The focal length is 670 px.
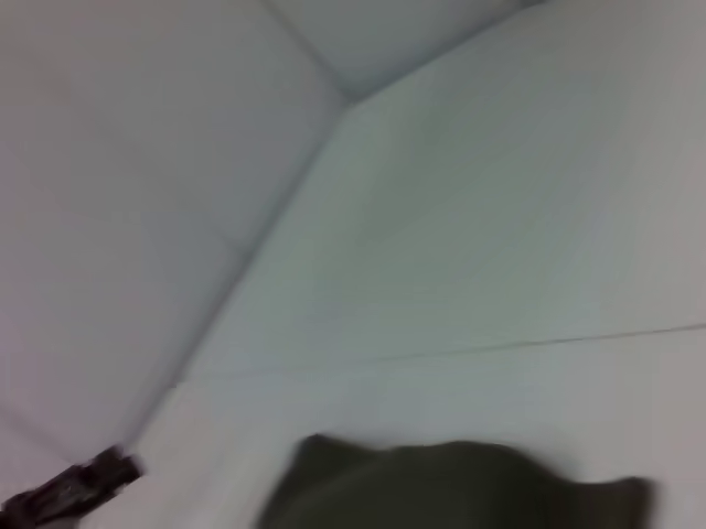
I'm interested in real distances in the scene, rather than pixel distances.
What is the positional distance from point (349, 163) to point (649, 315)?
2.165 ft

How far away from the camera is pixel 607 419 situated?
0.394m

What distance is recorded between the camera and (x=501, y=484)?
16.05 inches

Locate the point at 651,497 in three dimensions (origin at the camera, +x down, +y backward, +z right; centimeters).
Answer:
(11.7, -34.3, 14.9)

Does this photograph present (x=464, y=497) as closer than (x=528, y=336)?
Yes

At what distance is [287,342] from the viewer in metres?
0.760

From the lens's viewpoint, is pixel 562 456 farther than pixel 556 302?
No

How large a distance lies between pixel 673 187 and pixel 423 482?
276 millimetres

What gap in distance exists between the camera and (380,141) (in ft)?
3.263

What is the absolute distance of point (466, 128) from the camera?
0.813 m

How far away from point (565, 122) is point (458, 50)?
0.417m

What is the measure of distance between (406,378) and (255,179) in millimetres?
626

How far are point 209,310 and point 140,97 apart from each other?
0.324 m

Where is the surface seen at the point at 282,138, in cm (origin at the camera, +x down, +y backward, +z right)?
(-22.2, -114.3, -13.0)

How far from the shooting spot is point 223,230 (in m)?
1.040

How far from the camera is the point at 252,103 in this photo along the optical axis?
43.61 inches

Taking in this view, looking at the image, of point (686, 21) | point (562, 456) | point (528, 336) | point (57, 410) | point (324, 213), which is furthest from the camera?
point (324, 213)

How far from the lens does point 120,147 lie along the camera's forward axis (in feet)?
3.096

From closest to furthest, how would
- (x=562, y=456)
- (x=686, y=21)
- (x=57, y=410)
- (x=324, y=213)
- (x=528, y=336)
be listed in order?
(x=562, y=456)
(x=528, y=336)
(x=686, y=21)
(x=57, y=410)
(x=324, y=213)

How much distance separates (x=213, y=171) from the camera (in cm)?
104.1

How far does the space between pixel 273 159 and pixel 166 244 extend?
252 millimetres

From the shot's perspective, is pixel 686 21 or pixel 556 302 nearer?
pixel 556 302

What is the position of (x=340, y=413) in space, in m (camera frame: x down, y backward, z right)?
(0.128, -0.586, -0.017)
